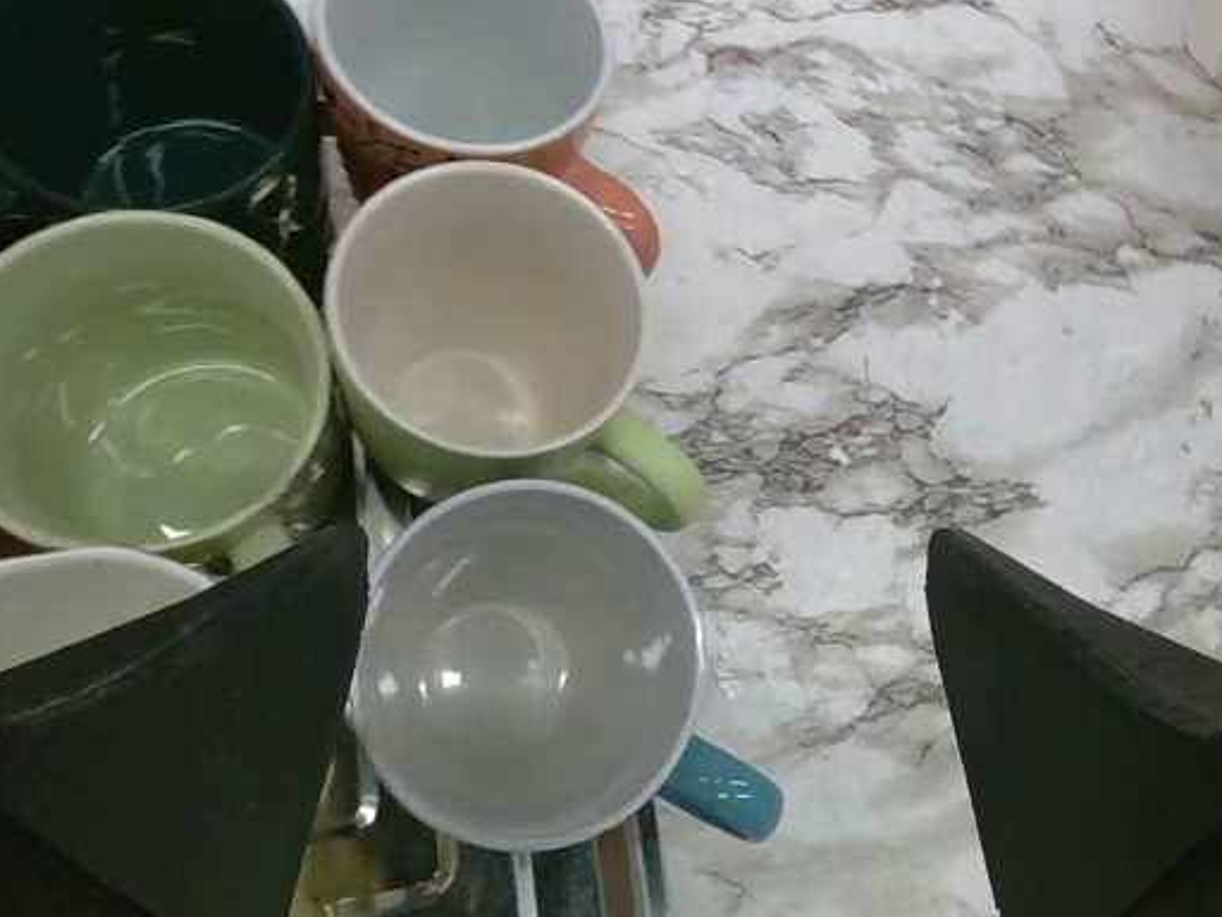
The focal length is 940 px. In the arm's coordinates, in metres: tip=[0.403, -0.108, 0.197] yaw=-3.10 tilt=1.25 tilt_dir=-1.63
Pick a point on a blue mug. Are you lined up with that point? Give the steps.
Blue mug: pixel (528, 660)
Where the gripper would land if lowered straight down: (554, 642)
Gap right in the picture ~ -0.007 m
Gap up in the picture ~ -0.005 m
Picture right, in the arm's axes = (cos(yaw), sin(yaw)) = (cos(-3.10), sin(-3.10)) = (-0.999, -0.042)
Picture up, in the arm's axes = (-sin(yaw), cos(yaw)) = (0.042, -0.999)
Move = gap right * picture right + gap up * picture up = -0.007 * (-0.999, -0.042) + (-0.005) * (0.042, -0.999) = (0.007, 0.005) m
Goal = tip + move = (0.403, -0.108) + (0.007, 0.005) = (0.410, -0.103) m
Length of the move = sqrt(0.007**2 + 0.005**2) = 0.009 m
Lined up (within 0.02 m)? 0.009 < 0.02, so yes
